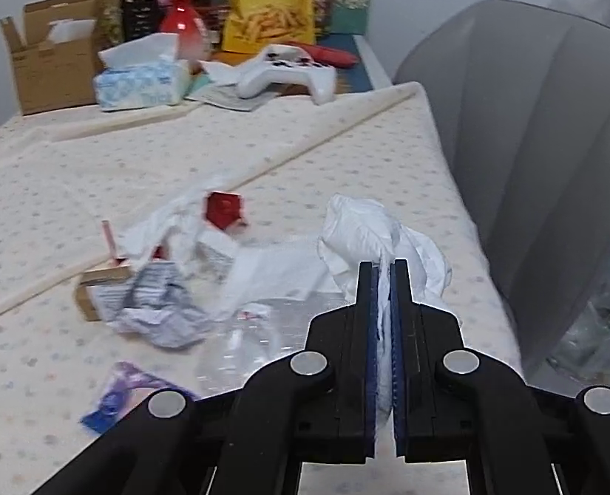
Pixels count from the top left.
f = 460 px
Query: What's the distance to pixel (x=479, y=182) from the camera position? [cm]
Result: Close to 73.1 cm.
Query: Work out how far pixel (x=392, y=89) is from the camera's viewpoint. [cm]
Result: I'd estimate 62.0 cm.
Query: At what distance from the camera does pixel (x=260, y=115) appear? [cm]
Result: The depth is 61.8 cm.
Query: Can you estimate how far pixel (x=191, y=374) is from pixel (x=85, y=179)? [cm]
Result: ~31.4 cm
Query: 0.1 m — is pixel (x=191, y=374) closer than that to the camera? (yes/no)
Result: no
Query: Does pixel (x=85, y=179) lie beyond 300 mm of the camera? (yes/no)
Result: yes
